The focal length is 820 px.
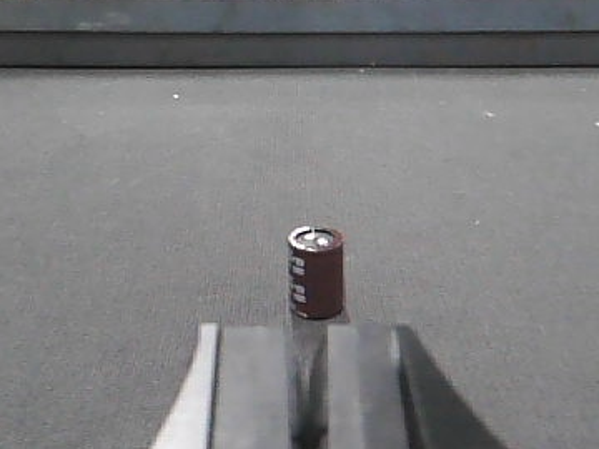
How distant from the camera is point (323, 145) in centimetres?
68.0

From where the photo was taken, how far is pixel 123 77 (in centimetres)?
88.4

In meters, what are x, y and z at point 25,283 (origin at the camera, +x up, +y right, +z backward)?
(-0.033, -0.154, -0.472)

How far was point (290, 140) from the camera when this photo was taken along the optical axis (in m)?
0.689

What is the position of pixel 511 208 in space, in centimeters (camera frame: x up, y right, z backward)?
(1.1, 14.4, -55.9)

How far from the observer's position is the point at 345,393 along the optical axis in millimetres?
97

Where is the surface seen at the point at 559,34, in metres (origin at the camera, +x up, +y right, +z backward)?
(0.206, 0.281, -0.880)

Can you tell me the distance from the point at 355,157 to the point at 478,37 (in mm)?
311

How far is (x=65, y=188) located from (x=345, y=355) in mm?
530

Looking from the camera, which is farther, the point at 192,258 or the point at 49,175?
the point at 49,175

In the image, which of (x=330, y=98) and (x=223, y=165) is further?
(x=330, y=98)

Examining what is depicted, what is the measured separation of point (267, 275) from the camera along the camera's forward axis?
1.558ft

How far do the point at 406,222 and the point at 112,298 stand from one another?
0.198 m

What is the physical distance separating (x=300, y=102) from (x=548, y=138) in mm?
237

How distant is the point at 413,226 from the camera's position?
0.534 m

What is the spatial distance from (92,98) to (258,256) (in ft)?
1.259

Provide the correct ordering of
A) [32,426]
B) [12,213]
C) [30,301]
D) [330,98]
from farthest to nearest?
[330,98], [12,213], [30,301], [32,426]

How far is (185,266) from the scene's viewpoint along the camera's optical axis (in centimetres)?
48.5

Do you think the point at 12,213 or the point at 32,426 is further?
the point at 12,213

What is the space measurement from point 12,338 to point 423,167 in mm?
335

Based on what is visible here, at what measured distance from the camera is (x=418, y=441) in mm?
89

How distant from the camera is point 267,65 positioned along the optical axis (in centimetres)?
90.4

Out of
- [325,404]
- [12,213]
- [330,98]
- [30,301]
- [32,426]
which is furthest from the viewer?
[330,98]
